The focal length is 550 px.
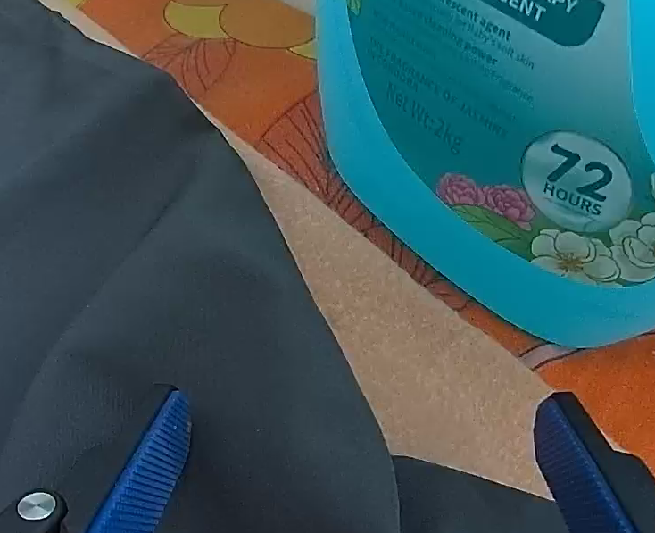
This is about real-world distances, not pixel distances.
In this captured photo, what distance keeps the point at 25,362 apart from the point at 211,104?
0.111 m

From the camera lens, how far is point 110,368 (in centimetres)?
12.7

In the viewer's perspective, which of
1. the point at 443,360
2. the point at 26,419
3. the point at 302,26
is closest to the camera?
the point at 26,419

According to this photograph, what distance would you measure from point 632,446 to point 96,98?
8.34 inches

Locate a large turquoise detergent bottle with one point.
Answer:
(623,2)

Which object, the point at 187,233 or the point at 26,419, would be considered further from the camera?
the point at 187,233

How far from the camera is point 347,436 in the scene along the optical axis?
12.6cm

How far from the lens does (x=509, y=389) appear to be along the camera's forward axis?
14.4 cm

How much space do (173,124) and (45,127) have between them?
48 mm

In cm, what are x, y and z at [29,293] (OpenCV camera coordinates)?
(-8.3, 0.8, 13.7)

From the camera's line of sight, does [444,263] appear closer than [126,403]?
No

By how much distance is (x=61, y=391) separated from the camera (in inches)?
4.81

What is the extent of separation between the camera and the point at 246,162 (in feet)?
0.571

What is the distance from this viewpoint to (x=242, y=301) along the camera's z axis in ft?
0.465

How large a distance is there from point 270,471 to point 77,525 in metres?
0.055

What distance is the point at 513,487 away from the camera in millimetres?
129

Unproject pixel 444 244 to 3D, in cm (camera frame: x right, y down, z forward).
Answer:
(3.2, -0.6, 14.9)

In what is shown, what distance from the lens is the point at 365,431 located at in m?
0.127
